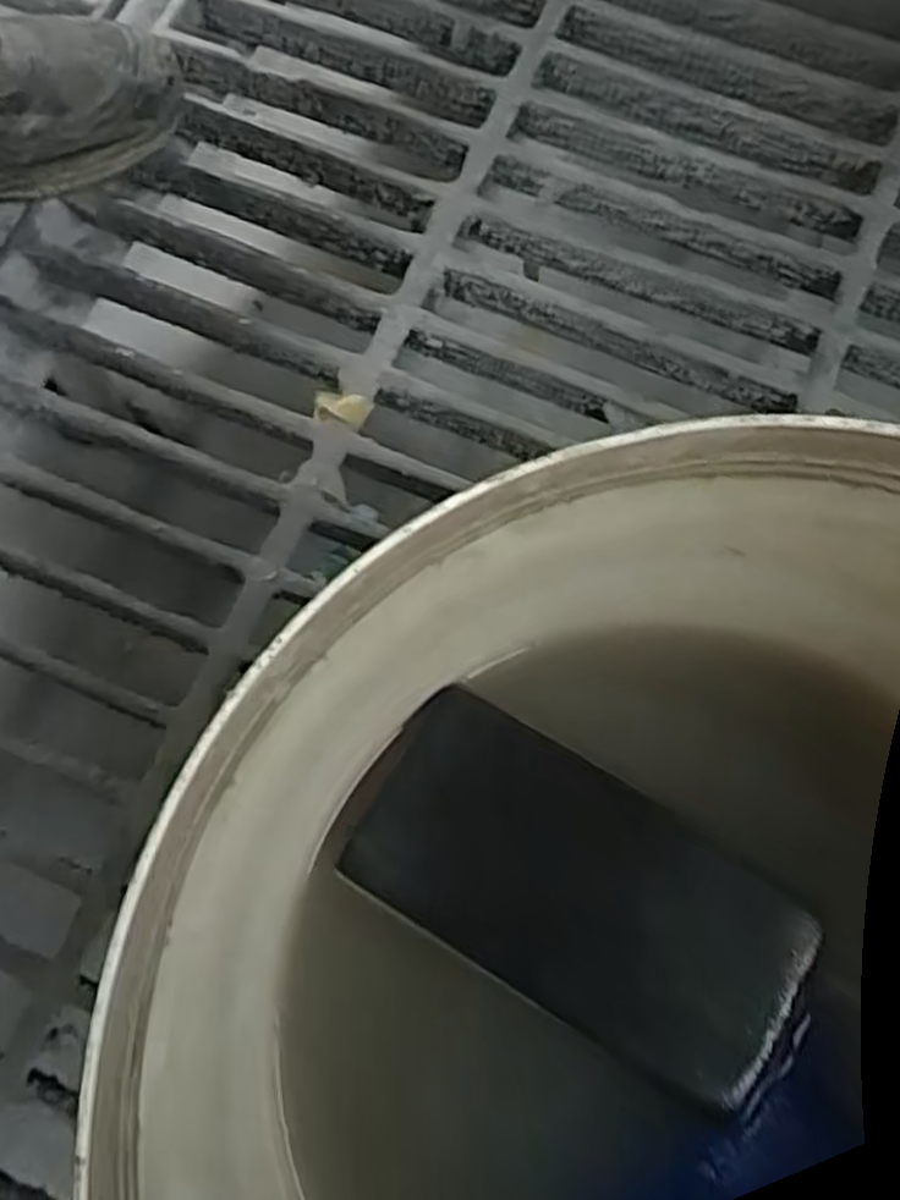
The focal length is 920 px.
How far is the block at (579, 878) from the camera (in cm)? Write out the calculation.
Edges: (387, 771), (792, 1036)
True span ≈ 14.1 cm
Apparent span = √((792 − 387)² + (1036 − 771)²) = 484 px
Distance = focal length × true span / apparent span = 920 × 14.1 / 484 = 26.8 cm
